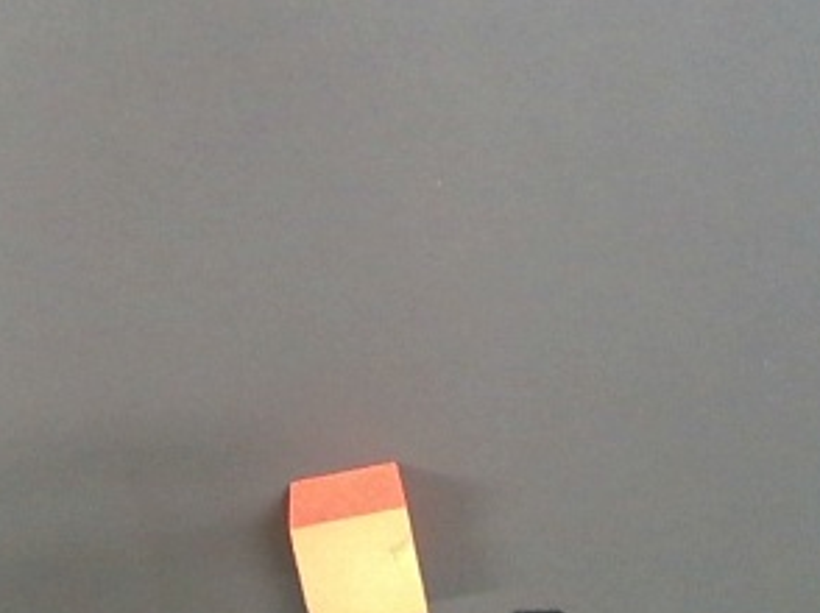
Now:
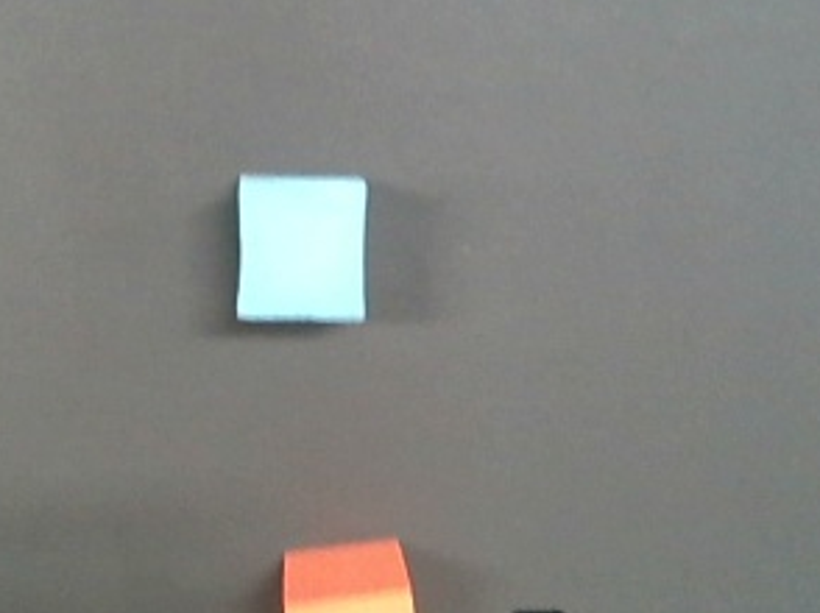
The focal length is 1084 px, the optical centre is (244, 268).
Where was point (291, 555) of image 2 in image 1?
[295, 483]
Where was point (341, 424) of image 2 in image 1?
[332, 357]
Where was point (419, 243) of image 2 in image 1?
[393, 181]
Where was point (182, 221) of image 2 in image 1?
[166, 178]
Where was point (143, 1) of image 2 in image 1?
out of view
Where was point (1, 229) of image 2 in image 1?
out of view
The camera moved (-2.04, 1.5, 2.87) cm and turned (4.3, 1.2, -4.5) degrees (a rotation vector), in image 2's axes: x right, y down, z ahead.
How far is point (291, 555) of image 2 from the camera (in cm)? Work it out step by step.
Match in image 1: (295, 483)
Lens distortion: small
Corrected for the turn = (295, 483) rotated by (-4.3, -1.2, 4.5) degrees = (252, 571)
Shift in x = 252 - 291 = -39 px
Pixels from centre = 252 - 244 = 8 px
Depth = (focal length * move right - pixels from centre * move ahead) / shift = (1084 * (-2.04) - 8 * 2.87) / (-39) = (-2211.36 - 22.96) / (-39) = -2234.32 / (-39) = 57.3 cm
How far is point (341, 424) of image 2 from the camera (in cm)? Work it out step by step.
Match in image 1: (332, 357)
Lens distortion: small
Corrected for the turn = (332, 357) rotated by (-4.3, -1.2, 4.5) degrees = (299, 445)
Shift in x = 299 - 341 = -42 px
Pixels from centre = 299 - 244 = 55 px
Depth = (focal length * move right - pixels from centre * move ahead) / shift = (1084 * (-2.04) - 55 * 2.87) / (-42) = (-2211.36 - 157.85) / (-42) = -2369.21 / (-42) = 56.4 cm
